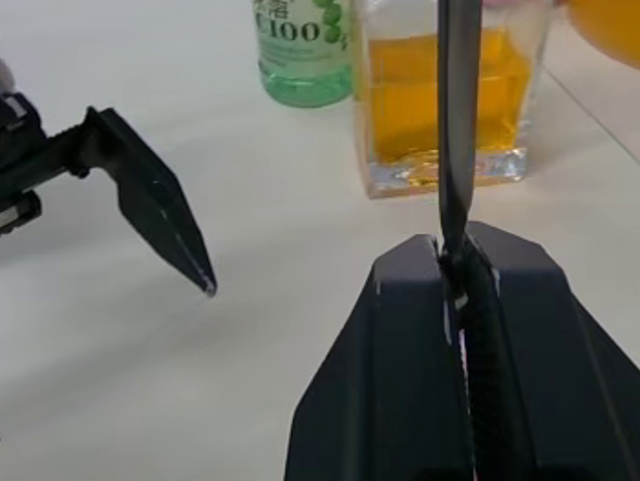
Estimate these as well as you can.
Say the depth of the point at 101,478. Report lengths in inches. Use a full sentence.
The range from the camera to the point at 101,478 is 11.5 in.

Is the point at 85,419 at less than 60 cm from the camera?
Yes.

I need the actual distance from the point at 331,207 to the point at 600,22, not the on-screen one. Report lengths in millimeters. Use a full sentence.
In the real scene, the point at 331,207 and the point at 600,22 are separated by 241 mm, point to point.

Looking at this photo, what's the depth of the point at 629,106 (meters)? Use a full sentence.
In this image, the depth of the point at 629,106 is roughly 0.438 m.

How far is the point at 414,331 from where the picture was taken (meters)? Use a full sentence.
The camera is separated from the point at 414,331 by 0.069 m.

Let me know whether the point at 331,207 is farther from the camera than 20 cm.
Yes.

